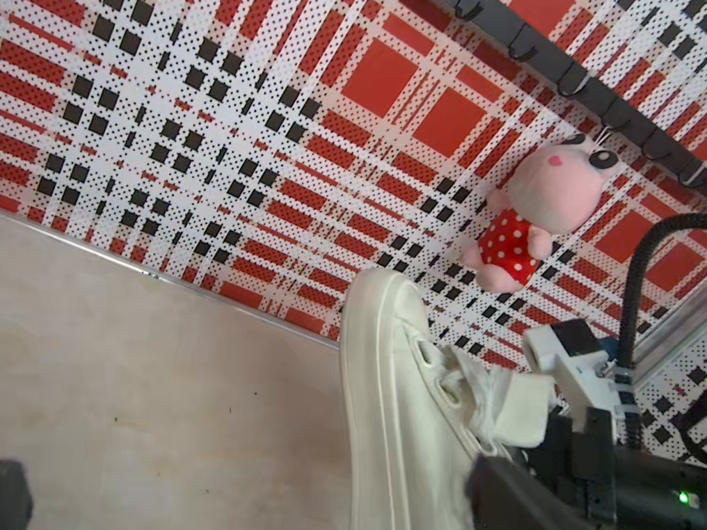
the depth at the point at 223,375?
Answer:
Maybe 53.6 centimeters.
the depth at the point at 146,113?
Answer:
Maybe 50.9 centimeters.
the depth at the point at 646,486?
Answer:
Maybe 32.5 centimeters.
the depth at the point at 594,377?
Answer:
Maybe 37.9 centimeters.
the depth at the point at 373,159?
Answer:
Maybe 63.8 centimeters.
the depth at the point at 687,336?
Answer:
Maybe 92.7 centimeters.
